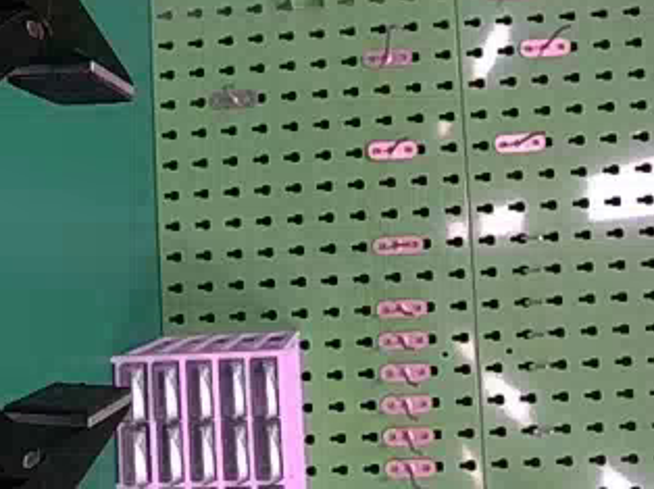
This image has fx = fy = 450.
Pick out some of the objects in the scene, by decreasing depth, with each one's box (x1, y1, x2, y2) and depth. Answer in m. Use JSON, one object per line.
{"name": "pink pegboard hook", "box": [362, 48, 414, 69], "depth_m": 0.714}
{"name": "pink pegboard hook", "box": [367, 139, 419, 160], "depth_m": 0.707}
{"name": "pink pegboard hook", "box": [373, 235, 427, 256], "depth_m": 0.705}
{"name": "pink pegboard hook", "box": [377, 300, 429, 318], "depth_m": 0.705}
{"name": "pink pegboard hook", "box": [379, 331, 429, 352], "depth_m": 0.705}
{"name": "pink pegboard hook", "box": [521, 25, 573, 58], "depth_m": 0.702}
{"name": "pink pegboard hook", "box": [496, 131, 548, 154], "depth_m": 0.699}
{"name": "pink pegboard hook", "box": [379, 364, 433, 387], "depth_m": 0.698}
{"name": "pink pegboard hook", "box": [381, 395, 435, 420], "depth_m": 0.697}
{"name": "pink pegboard hook", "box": [383, 427, 435, 452], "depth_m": 0.697}

